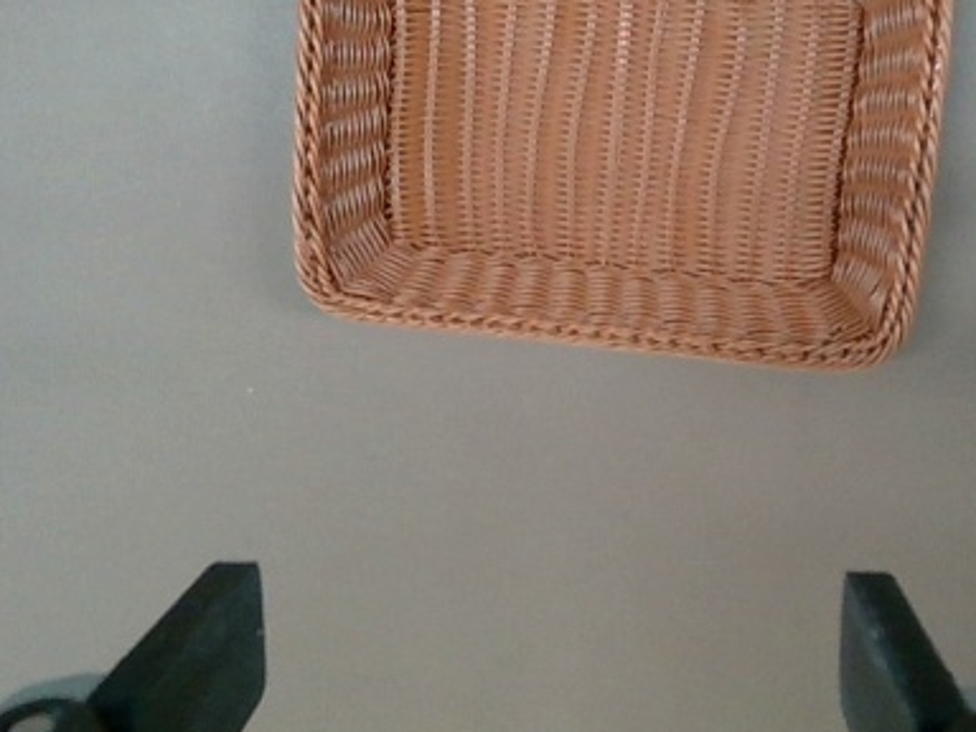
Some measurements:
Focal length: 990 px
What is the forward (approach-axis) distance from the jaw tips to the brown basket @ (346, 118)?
That'd be 41.0 centimeters.

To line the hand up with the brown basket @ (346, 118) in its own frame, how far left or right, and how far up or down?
You'd move 14.4 centimeters to the left and 10.4 centimeters up.

